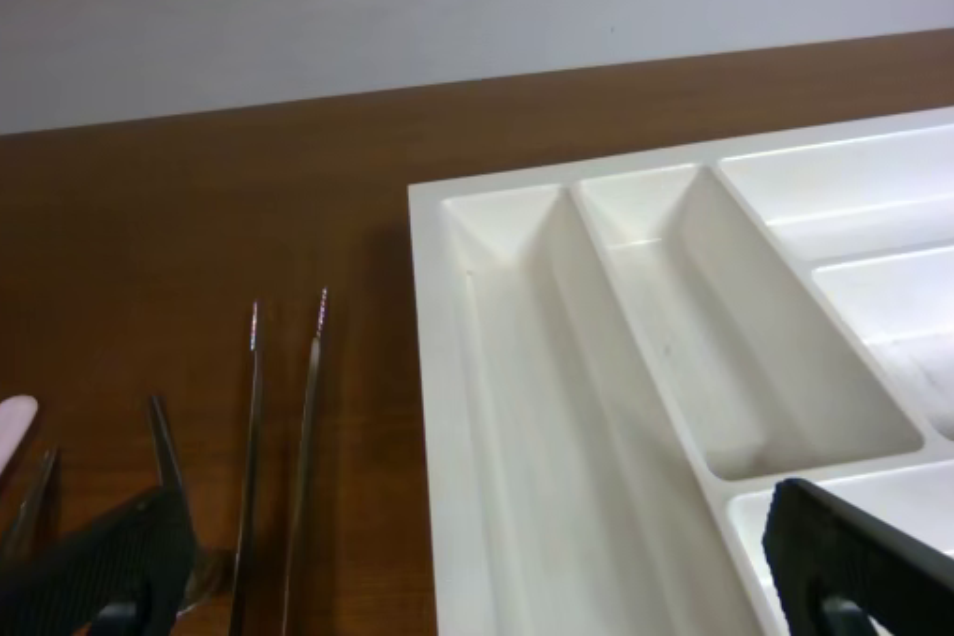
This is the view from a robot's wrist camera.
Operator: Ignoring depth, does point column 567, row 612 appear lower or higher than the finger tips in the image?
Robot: Lower.
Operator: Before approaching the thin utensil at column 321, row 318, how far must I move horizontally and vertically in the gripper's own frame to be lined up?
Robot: Left: 0.093 m / down: 0.091 m.
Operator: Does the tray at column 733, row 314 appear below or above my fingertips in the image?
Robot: Above.
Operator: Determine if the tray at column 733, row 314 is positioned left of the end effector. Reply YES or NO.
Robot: NO.
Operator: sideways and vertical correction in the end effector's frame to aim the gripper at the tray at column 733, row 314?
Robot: Right: 0.132 m / down: 0.076 m.
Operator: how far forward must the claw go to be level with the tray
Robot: 0.215 m.
